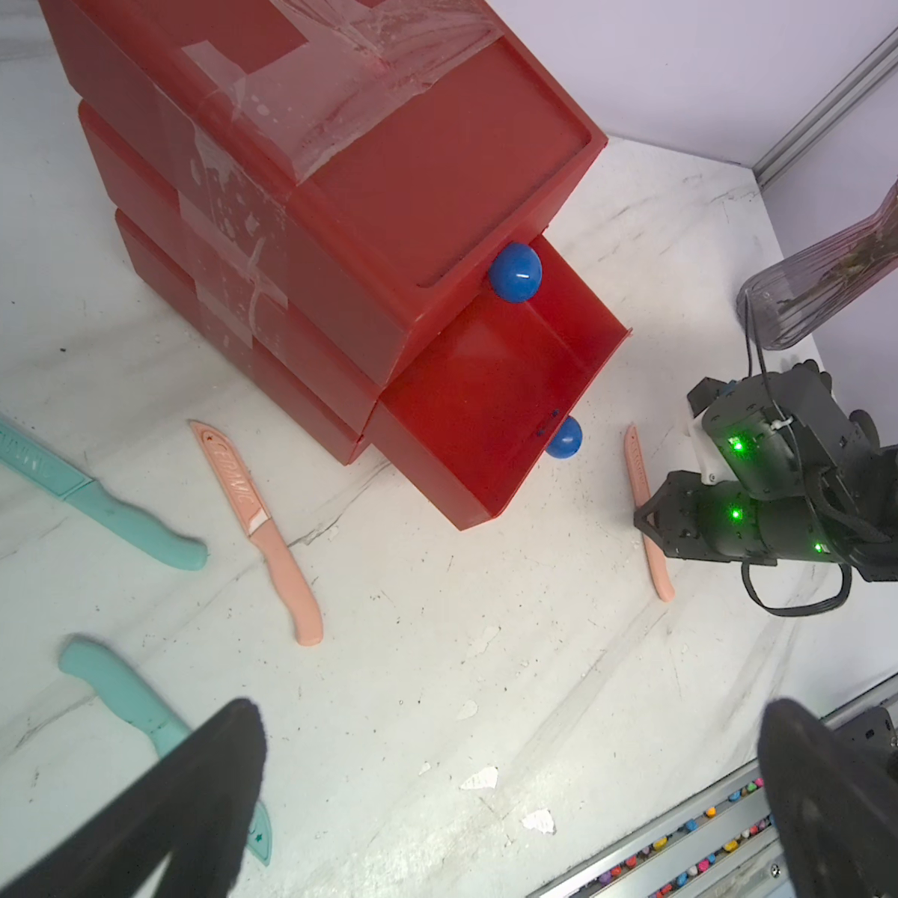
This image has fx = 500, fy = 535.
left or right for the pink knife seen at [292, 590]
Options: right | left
left
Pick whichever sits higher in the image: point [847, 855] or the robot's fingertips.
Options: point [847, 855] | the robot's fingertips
the robot's fingertips
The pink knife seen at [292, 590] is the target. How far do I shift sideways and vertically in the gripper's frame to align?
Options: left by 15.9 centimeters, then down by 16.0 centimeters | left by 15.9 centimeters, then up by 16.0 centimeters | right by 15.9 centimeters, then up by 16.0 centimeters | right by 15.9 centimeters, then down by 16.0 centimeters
left by 15.9 centimeters, then down by 16.0 centimeters
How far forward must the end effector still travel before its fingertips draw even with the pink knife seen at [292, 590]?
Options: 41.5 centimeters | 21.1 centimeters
21.1 centimeters
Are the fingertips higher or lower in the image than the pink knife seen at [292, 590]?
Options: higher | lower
lower
